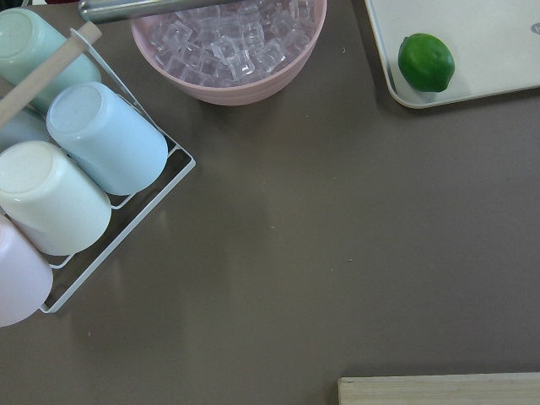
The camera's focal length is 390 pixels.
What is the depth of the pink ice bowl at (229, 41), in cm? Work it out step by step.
Actual span: about 16.8 cm
Edge pixels: (141, 52), (310, 52)
Span in the image = 310 - 141 = 169 px
Distance from the camera = focal length * actual span / span in the image = 390 * 16.8 / 169 = 38.8 cm
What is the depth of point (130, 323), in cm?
41.7
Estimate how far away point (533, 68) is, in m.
0.459
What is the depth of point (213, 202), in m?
0.444
